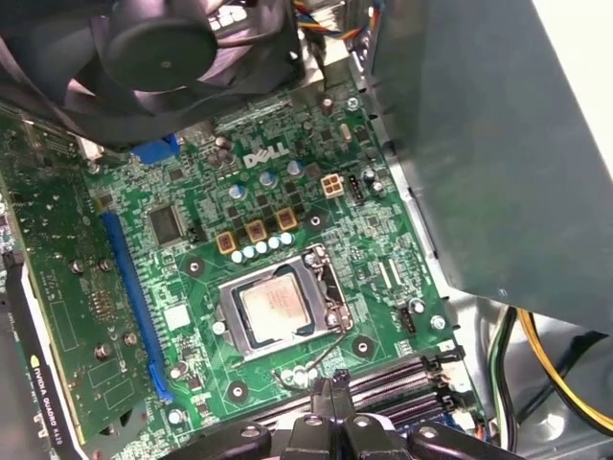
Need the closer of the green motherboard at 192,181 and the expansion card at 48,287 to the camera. The expansion card
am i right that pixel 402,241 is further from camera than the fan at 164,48 Yes
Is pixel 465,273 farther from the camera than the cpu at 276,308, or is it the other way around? The cpu at 276,308
